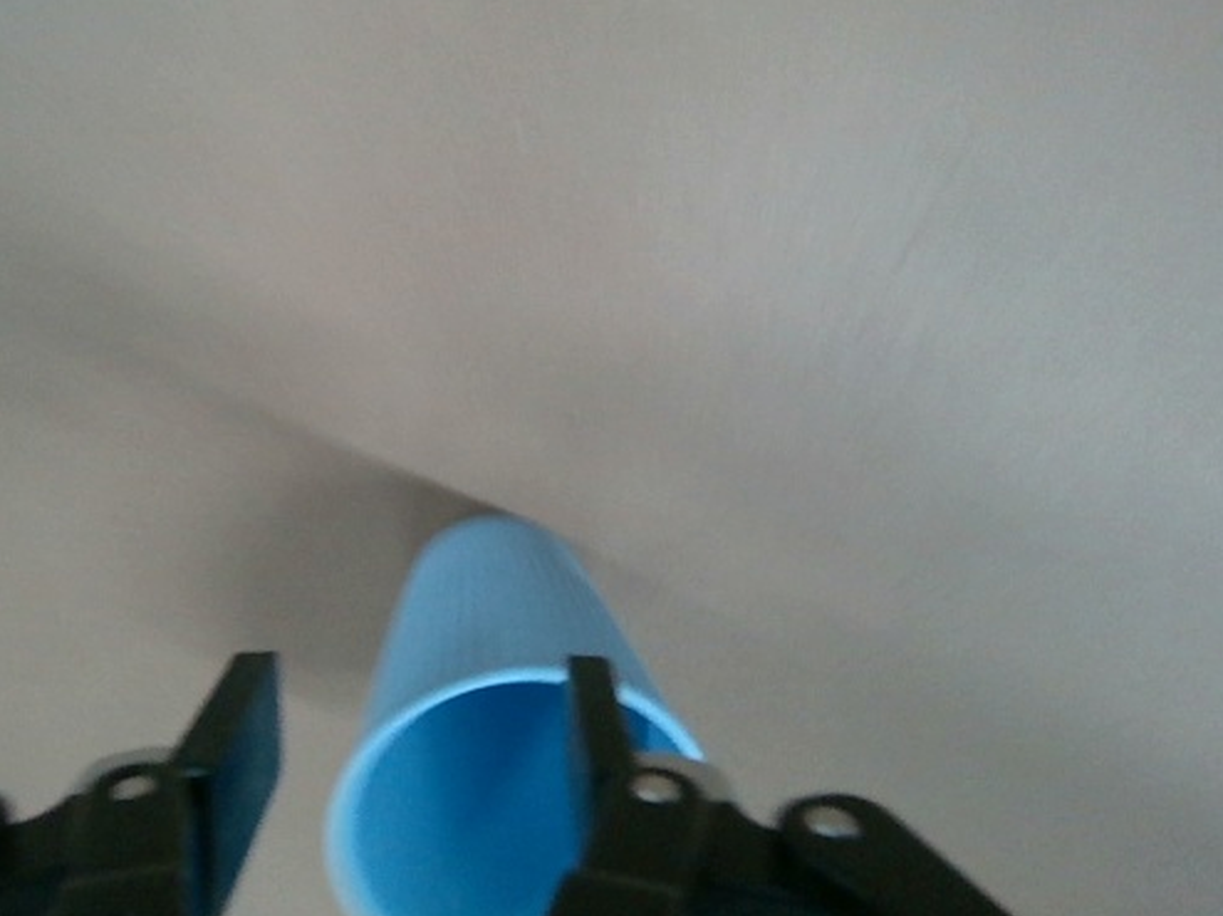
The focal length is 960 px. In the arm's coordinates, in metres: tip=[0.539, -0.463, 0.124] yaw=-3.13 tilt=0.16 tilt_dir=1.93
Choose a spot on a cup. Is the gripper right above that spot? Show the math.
Cup: pixel (451, 818)
Spot straight below the gripper: (419, 485)
Offset right in the picture ~ 0.006 m
Offset up in the picture ~ -0.063 m
Picture right, in the arm's axes = (cos(yaw), sin(yaw)) = (cos(-3.13), sin(-3.13)) = (-1.000, -0.012)
Picture up, in the arm's axes = (-sin(yaw), cos(yaw)) = (0.012, -1.000)
Move = offset right * picture right + offset up * picture up = 0.006 * (-1.000, -0.012) + (-0.063) * (0.012, -1.000) = (-0.007, 0.063) m
New position = tip + move = (0.539, -0.463) + (-0.007, 0.063) = (0.532, -0.400) m
Distance to move = sqrt((-0.007)**2 + 0.063**2) = 0.063 m
Lined up (within 0.02 m)? 0.063 >= 0.02, so no
